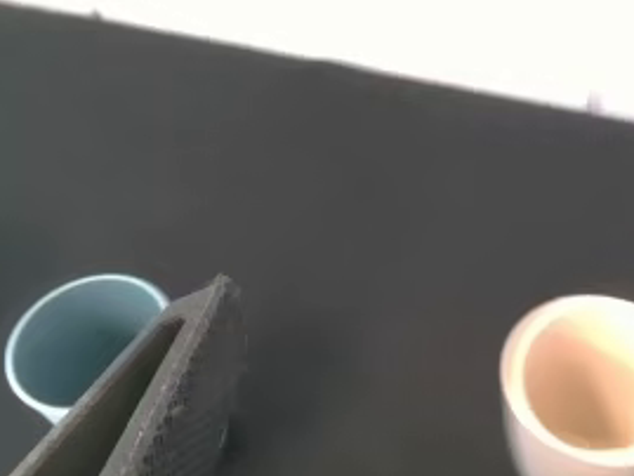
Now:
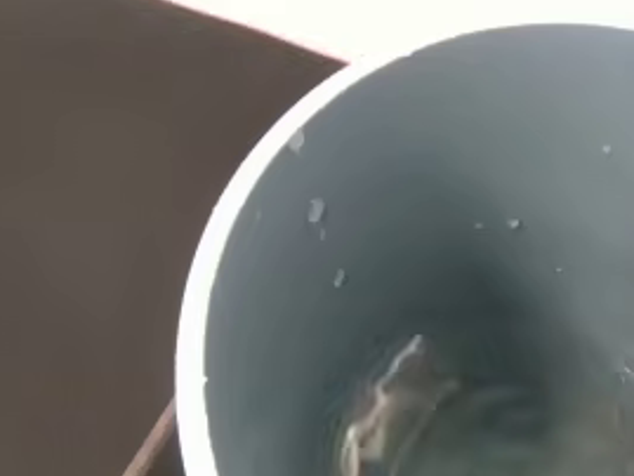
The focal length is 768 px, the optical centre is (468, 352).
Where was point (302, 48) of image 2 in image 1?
[374, 71]
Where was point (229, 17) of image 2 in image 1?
[317, 57]
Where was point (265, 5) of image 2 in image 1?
[343, 44]
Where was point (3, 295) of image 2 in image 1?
[162, 259]
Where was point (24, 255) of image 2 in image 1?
[176, 232]
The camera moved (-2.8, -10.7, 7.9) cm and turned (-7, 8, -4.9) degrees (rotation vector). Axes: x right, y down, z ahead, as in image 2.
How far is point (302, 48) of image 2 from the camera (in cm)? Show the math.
Match in image 1: (374, 71)
Lens distortion: small
Corrected for the turn = (374, 71) rotated by (7, -8, 4.9) degrees = (285, -63)
Parallax in y = -63 - 48 = -111 px
Pixels from centre = -63 - 352 = -415 px
Depth = (focal length * move down - pixels from centre * move ahead) / parallax = (768 * (-10.7) - (-415) * 7.9) / (-111) = (-8217.6 - (-3278.5)) / (-111) = -4939.1 / (-111) = 44.5 cm
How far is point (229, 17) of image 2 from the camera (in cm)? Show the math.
Match in image 1: (317, 57)
Lens distortion: small
Corrected for the turn = (317, 57) rotated by (7, -8, 4.9) degrees = (222, -89)
Parallax in y = -89 - 17 = -106 px
Pixels from centre = -89 - 352 = -441 px
Depth = (focal length * move down - pixels from centre * move ahead) / parallax = (768 * (-10.7) - (-441) * 7.9) / (-106) = (-8217.6 - (-3483.9)) / (-106) = -4733.7 / (-106) = 44.7 cm
